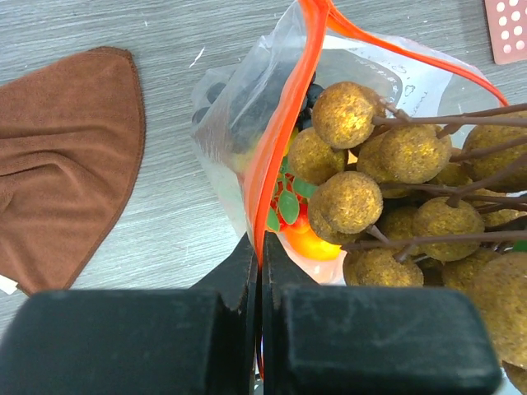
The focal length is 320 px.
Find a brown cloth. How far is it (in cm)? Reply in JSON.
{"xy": [72, 115], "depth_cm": 30.6}
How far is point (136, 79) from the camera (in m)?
0.312
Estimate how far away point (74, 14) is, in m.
0.297
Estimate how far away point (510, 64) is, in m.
0.385
